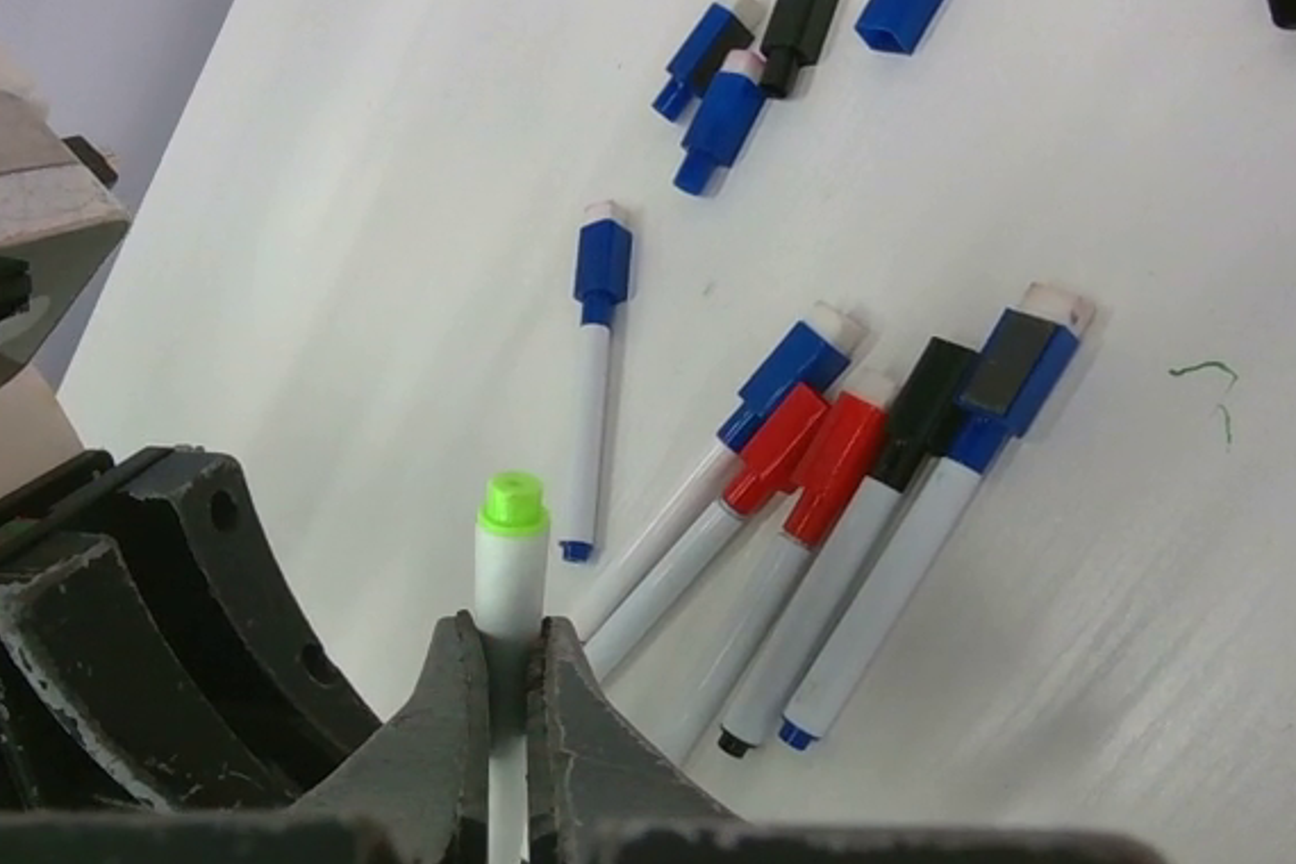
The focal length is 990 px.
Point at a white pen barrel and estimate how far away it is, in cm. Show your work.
Position in the image: (833, 676)
Edges: (800, 731), (962, 467)
Apparent size = √((962 - 800)² + (731 - 467)²) = 310 px
True size ≈ 6.7 cm
Distance from the camera = focal length × true size / apparent size = 990 × 6.7 / 310 = 21.4 cm
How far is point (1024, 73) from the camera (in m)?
0.225
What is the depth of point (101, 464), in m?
0.179
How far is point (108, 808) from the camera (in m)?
0.146
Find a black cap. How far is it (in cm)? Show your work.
Position in the image: (921, 421)
Edges: (889, 484), (958, 346)
Apparent size = √((958 - 889)² + (484 - 346)²) = 154 px
True size ≈ 3.2 cm
Distance from the camera = focal length × true size / apparent size = 990 × 3.2 / 154 = 20.6 cm
